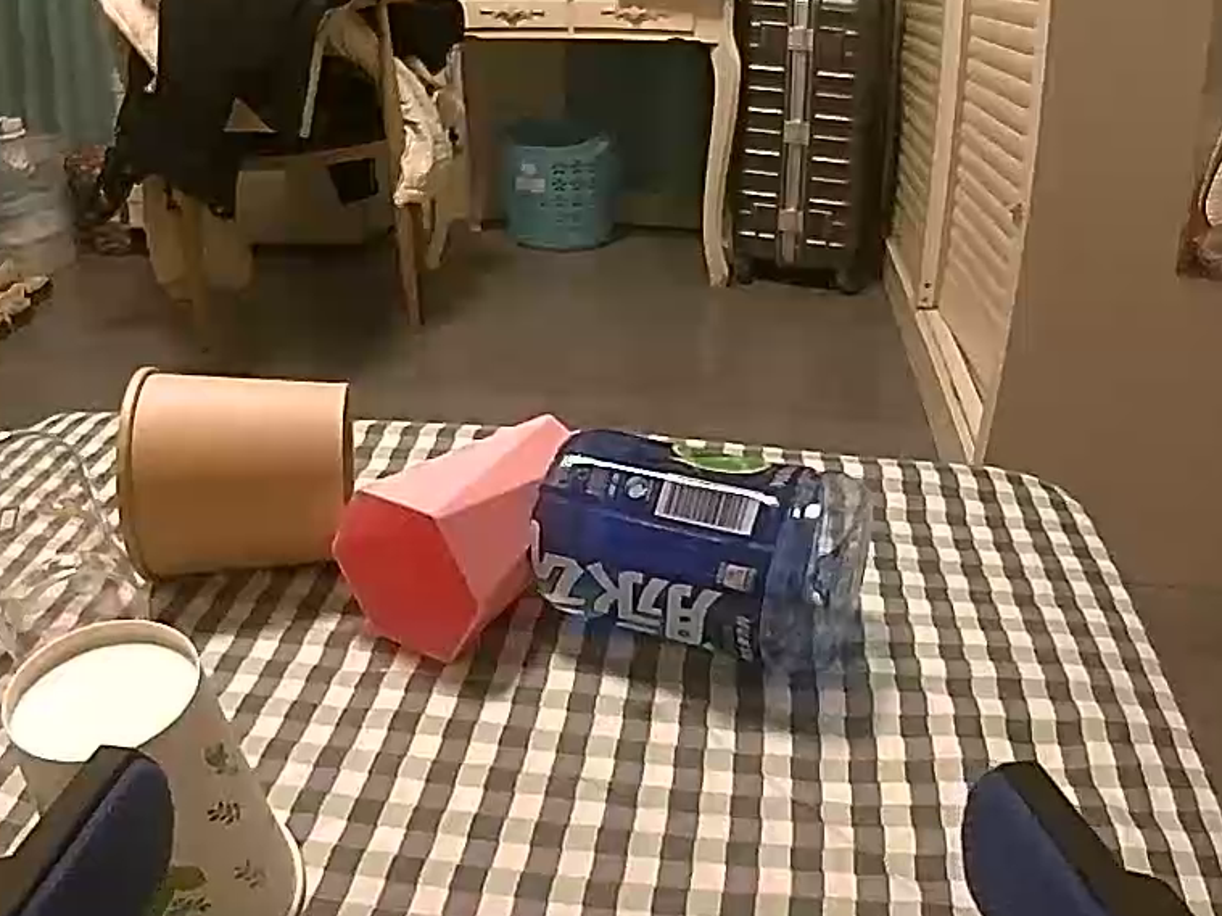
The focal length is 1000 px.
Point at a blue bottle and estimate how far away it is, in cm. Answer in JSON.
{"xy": [673, 541], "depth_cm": 32.1}
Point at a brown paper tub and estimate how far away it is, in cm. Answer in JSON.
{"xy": [227, 469], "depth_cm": 35.4}
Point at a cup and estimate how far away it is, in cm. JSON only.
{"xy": [49, 593], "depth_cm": 31.8}
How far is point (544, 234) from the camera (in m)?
2.48
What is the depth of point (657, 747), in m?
0.31
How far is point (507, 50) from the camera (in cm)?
247.8
